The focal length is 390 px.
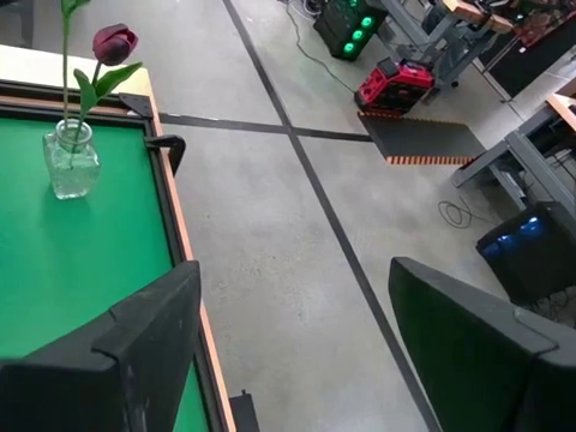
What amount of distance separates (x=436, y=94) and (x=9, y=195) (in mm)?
4042

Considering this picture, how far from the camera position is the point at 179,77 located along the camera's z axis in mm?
2261

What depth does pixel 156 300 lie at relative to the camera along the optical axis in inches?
3.03

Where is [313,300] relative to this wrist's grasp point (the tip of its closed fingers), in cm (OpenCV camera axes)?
(11.3, 36.9, 169.5)

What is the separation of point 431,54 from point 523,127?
35.22 inches

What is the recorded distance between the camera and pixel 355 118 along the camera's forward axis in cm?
297.6

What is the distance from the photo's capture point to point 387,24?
355.1cm

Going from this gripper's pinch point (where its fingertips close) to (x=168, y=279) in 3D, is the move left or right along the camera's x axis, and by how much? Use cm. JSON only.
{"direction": "left", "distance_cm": 2.8}

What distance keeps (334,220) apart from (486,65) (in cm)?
428.6

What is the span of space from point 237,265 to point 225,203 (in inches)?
13.33

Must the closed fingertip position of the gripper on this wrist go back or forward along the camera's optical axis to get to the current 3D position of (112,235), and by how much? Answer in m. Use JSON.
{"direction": "forward", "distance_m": 0.475}

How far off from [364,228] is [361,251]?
174 mm

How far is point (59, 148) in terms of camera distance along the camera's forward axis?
511 millimetres

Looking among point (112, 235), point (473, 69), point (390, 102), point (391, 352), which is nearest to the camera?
point (112, 235)

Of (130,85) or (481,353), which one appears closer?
(481,353)

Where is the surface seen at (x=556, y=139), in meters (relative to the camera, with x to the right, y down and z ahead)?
(1.741, -0.498, 2.693)

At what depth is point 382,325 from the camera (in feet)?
6.30

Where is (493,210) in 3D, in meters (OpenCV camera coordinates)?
(1.579, -0.042, 3.155)

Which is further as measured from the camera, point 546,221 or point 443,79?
point 443,79

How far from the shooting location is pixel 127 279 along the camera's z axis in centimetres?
56.0

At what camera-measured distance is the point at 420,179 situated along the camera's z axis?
114.80 inches

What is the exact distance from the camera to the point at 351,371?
1687 mm

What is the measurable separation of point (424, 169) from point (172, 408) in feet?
10.28

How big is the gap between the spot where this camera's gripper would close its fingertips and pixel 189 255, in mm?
535

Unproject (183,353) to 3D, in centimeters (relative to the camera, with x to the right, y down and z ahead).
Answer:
(-2.5, 3.3, 9.1)

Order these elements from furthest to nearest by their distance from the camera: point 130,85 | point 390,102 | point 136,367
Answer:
point 390,102 > point 130,85 > point 136,367

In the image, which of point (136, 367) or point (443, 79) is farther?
point (443, 79)
